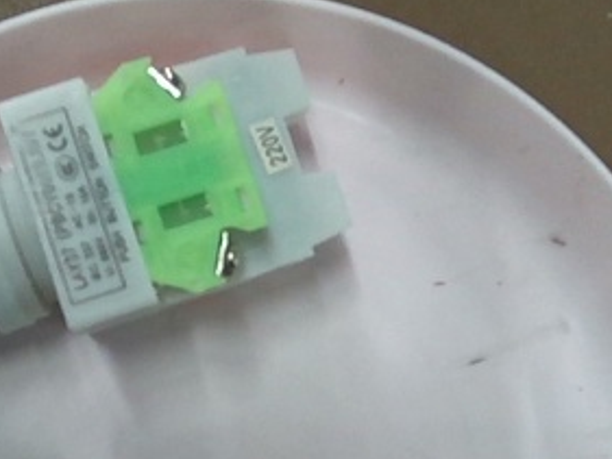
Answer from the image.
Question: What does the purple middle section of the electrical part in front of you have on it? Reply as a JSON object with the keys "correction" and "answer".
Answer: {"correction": "The middle section is bright green, not purple.", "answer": "It has two rectangular openings and two metal screws."}

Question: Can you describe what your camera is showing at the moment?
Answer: A push button switch with a white body and a bright green section lies on its side in a pale, round plate or shallow dish. A few small dark specks are scattered on the dish, and a plain brown surface shows beyond its rim.

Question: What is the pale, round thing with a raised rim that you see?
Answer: It is a plate or shallow dish.

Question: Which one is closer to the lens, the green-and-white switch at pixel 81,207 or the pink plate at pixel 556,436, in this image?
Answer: green-and-white switch

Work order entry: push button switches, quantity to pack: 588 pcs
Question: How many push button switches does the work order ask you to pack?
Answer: 588 pcs

